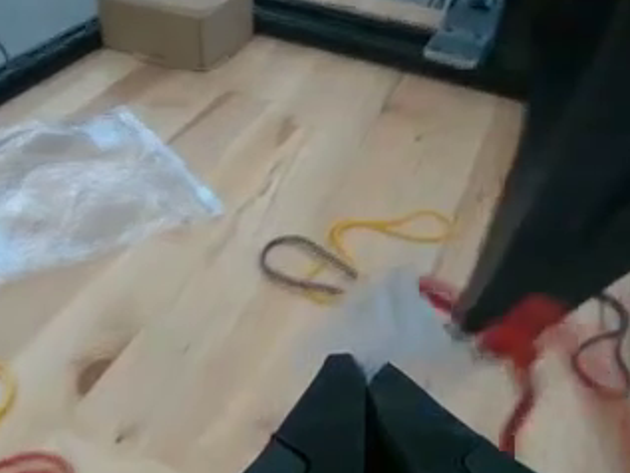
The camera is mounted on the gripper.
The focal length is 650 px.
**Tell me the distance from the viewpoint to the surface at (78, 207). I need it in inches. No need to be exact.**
16 inches

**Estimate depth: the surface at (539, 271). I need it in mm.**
126 millimetres

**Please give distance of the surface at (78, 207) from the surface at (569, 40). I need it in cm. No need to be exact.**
35 centimetres

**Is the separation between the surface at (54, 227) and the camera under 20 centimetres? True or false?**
False

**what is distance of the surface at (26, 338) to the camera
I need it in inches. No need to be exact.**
13 inches

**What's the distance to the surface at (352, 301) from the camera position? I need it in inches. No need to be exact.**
15 inches

